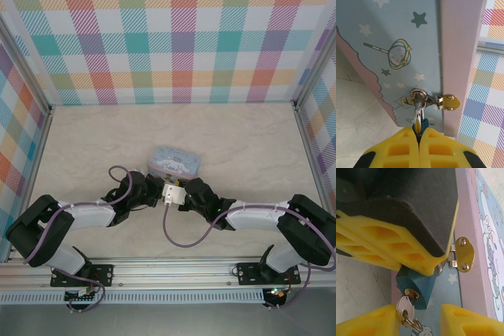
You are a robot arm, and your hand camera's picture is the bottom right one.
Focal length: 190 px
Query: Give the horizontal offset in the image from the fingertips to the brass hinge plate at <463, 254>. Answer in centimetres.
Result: From here, 2.9 centimetres right.
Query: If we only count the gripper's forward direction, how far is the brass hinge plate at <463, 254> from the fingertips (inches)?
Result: Approximately 1.7 inches.
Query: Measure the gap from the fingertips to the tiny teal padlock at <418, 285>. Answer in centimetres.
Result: About 1.4 centimetres straight-line.
